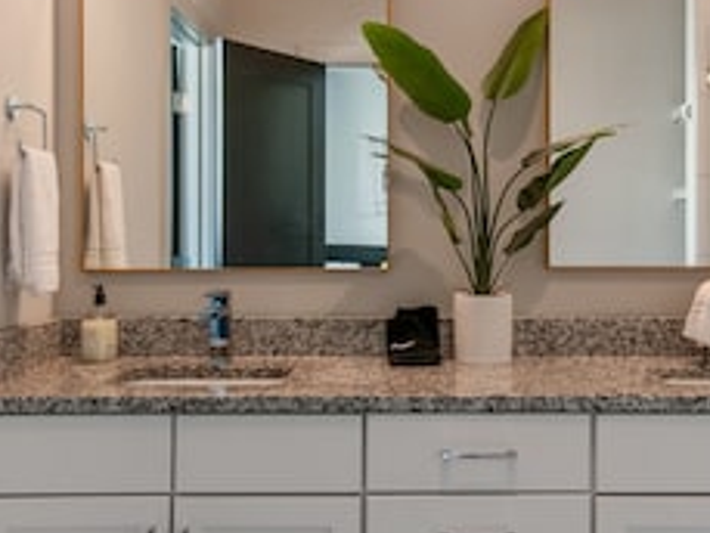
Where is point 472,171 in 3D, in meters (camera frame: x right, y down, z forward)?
(0.29, -0.23, 2.54)

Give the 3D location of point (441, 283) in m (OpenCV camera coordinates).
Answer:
(0.22, 0.04, 2.57)

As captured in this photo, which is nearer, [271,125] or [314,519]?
[314,519]

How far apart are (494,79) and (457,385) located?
2.58 feet

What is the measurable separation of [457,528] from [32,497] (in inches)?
31.2

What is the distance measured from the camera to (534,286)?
253 cm

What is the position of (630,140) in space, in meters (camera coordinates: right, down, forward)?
(0.67, -0.31, 2.43)

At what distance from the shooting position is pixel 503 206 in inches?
99.9

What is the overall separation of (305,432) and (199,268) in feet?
2.53

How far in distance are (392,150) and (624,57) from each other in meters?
0.61

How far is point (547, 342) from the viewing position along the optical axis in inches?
97.9

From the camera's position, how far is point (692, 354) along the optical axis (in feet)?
7.88

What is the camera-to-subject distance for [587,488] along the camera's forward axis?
1905mm

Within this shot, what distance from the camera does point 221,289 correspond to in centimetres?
266

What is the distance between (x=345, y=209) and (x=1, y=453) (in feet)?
3.01

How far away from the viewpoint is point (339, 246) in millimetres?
2607

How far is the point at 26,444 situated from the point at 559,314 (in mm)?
1179

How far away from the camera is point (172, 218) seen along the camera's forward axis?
105 inches

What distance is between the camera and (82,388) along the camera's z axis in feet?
7.17
